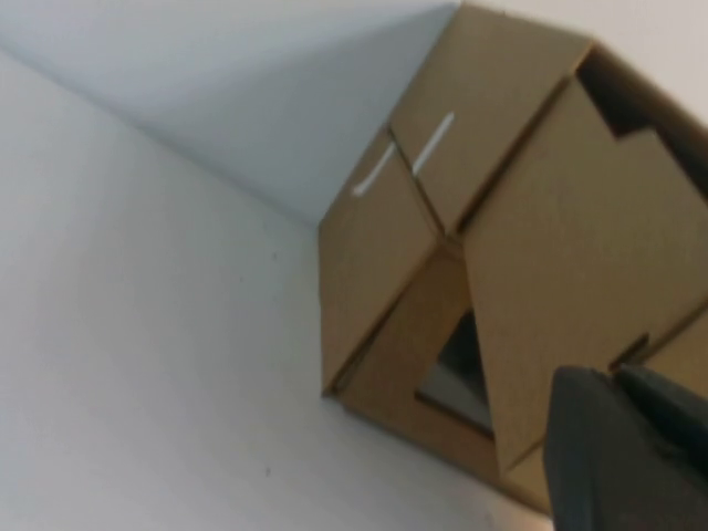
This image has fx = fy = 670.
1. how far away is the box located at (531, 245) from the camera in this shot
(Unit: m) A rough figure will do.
0.36 m, roughly.
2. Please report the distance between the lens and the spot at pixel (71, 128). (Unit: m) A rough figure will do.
About 0.62 m.
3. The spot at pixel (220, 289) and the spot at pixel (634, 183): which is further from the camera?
The spot at pixel (220, 289) is farther.
